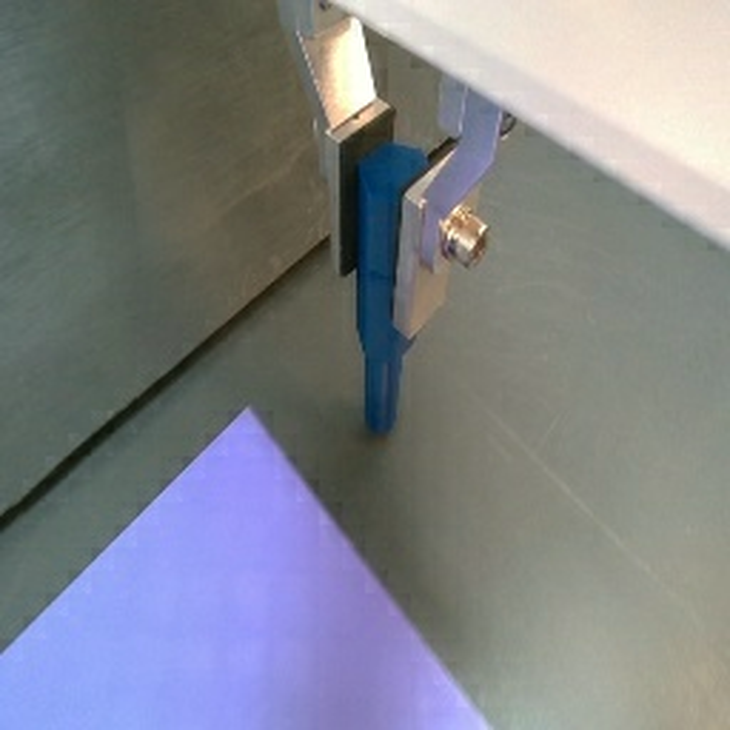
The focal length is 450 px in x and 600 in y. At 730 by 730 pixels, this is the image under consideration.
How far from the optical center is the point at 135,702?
116 mm

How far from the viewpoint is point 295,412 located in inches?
8.57

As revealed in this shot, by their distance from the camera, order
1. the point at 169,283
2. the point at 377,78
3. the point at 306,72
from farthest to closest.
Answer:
the point at 377,78 → the point at 169,283 → the point at 306,72

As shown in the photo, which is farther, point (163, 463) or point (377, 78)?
point (377, 78)

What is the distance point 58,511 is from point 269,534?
0.121 m

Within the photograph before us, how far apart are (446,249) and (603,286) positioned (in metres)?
0.173

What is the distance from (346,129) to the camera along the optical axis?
0.434 ft

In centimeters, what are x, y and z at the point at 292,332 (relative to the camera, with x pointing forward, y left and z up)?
(23.9, 3.4, 1.4)

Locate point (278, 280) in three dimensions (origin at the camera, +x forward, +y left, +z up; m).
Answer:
(0.255, 0.045, 0.037)

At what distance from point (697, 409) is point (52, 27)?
0.321 metres

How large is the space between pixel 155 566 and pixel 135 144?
5.80 inches

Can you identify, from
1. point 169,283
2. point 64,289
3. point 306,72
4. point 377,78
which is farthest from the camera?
point 377,78

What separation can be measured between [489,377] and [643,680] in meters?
0.111

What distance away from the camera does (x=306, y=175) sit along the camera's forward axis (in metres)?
0.249

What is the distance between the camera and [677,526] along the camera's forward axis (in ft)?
0.632

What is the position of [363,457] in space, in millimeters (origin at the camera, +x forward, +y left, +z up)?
(207, -3, -31)

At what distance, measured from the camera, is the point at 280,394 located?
22.2 cm

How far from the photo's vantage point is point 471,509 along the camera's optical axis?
0.196m

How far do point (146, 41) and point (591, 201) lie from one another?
26.3 centimetres

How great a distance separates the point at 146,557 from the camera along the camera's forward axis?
0.133 m

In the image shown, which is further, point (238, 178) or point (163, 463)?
point (238, 178)

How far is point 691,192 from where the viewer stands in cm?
6.0
